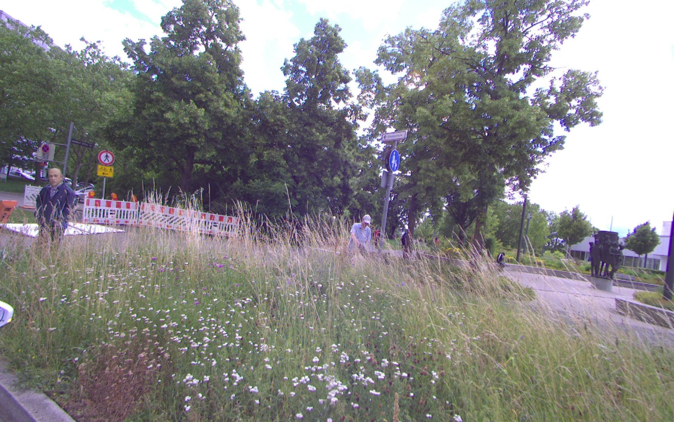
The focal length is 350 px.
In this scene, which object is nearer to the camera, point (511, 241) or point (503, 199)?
point (503, 199)

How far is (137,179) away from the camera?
1961 centimetres

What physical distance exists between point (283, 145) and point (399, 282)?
13.7m

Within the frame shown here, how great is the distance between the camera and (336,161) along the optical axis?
1862 centimetres

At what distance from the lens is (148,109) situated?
57.6 feet

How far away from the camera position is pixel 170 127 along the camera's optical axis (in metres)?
16.0

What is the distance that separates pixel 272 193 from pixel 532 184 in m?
10.9

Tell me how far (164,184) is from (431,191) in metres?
14.5

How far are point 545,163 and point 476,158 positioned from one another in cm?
1724

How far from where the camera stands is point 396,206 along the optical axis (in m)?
47.1

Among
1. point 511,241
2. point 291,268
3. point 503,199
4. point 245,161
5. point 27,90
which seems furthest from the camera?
point 511,241

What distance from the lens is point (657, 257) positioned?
50.1 meters

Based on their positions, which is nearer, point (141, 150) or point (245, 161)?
point (245, 161)

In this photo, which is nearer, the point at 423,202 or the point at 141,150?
the point at 423,202

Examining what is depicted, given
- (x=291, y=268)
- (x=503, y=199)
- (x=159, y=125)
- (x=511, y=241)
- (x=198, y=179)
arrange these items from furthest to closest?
(x=511, y=241) > (x=198, y=179) > (x=159, y=125) > (x=503, y=199) > (x=291, y=268)

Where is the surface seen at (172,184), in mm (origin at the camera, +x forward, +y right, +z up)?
(18359, -8812, 1853)

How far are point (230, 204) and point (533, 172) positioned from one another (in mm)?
13276

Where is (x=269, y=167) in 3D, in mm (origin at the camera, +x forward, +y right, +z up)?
(16894, -3378, 2457)

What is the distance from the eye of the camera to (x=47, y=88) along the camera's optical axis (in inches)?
1155

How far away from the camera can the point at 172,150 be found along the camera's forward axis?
15977 millimetres

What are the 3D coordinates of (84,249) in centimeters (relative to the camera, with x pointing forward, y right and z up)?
(490, -359, -40)

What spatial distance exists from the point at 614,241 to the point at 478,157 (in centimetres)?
1510

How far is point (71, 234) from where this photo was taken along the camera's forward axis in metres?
4.02
